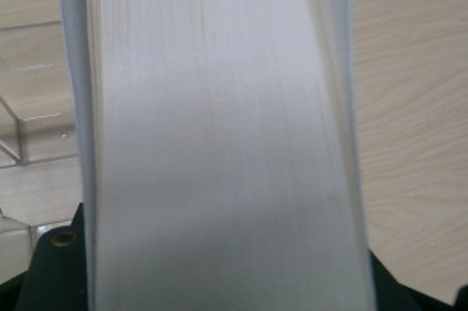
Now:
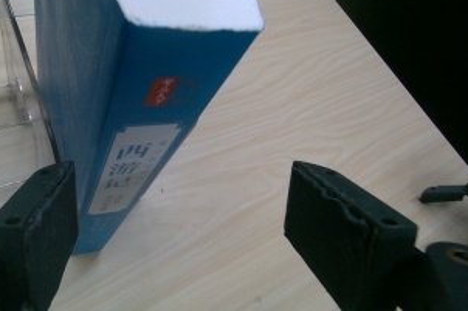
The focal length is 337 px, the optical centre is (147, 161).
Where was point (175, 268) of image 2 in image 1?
out of view
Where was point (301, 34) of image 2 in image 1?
[455, 37]
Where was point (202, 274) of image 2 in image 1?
out of view
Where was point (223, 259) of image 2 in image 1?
out of view
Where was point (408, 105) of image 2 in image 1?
out of view
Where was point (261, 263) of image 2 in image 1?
out of view
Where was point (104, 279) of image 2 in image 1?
out of view
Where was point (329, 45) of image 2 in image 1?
out of view
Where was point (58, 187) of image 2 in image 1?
on the gripper
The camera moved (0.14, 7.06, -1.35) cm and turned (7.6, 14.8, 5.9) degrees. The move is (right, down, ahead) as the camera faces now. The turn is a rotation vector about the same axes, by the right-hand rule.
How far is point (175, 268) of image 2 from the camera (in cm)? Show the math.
In image 1: out of view, so can't triangulate
Estimated depth ≈ 29.0 cm
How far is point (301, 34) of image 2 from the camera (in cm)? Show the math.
In image 1: (455, 37)
Lens distortion: small
Without the rotation = (455, 37) rotated by (-7.6, -14.8, -5.9) degrees = (307, 81)
Disparity in y = 81 - 34 = 47 px
Pixels from centre = 81 - 161 = -80 px
Depth = (focal length · move down - pixels from centre · move ahead) / disparity = (337 · 7.06 - (-80) · (-1.35)) / 47 = (2379.22 - 108) / 47 = 2271.22 / 47 = 48.3 cm
